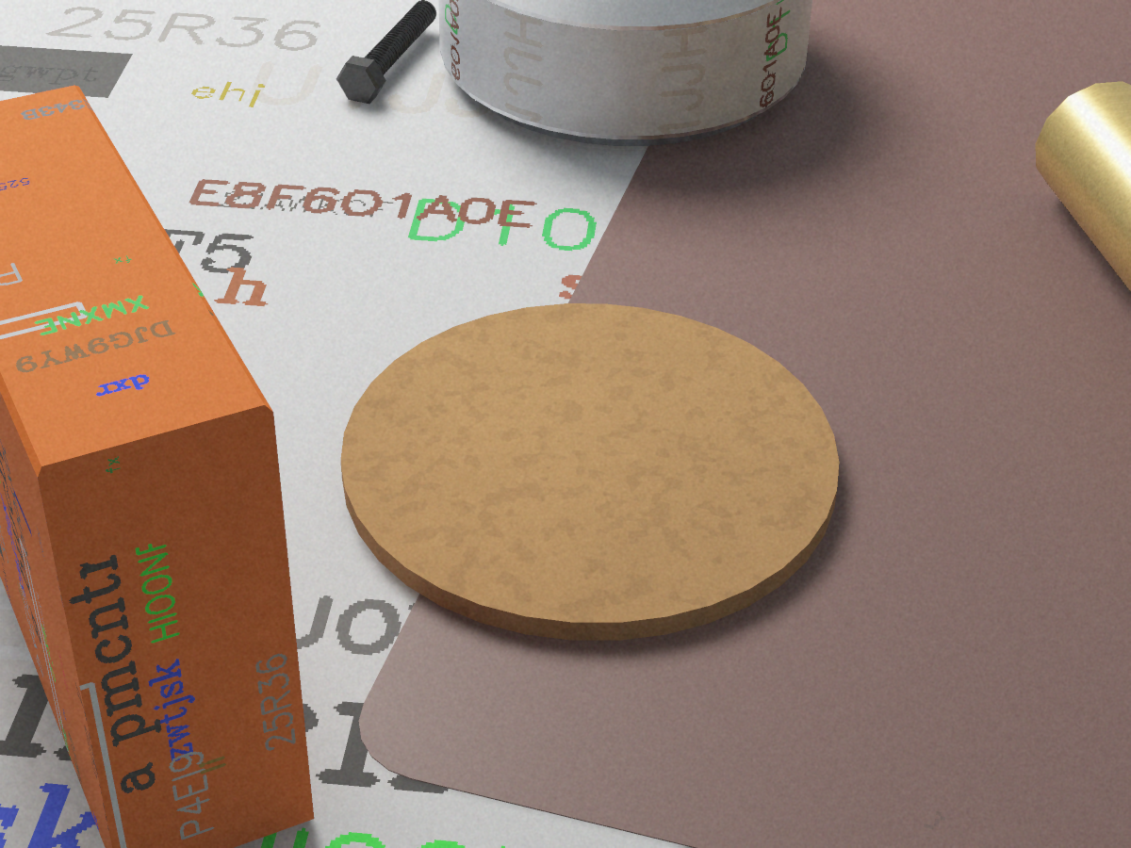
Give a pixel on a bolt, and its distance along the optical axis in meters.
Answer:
(373, 67), 0.436 meters

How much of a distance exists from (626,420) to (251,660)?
0.358ft

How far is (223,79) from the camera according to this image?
0.448 m

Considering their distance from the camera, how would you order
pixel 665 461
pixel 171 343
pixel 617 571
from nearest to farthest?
pixel 171 343 → pixel 617 571 → pixel 665 461

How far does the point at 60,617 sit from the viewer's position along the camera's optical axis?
0.243 meters

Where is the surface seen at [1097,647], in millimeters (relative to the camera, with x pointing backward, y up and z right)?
(-310, -36, 84)

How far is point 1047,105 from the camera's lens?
444mm

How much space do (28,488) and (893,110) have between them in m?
0.260

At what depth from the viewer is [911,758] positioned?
0.291 meters

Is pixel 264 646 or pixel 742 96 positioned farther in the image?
pixel 742 96

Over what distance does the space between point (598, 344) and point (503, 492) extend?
0.149ft

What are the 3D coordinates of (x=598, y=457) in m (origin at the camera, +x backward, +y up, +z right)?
(-0.338, -0.006, 0.006)

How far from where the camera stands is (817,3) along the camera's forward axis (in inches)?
18.95

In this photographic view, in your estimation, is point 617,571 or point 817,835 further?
point 617,571

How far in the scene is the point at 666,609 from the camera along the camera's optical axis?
31.0 cm

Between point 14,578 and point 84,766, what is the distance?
36 mm

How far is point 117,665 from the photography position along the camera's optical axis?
246 millimetres

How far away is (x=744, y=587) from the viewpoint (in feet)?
1.029
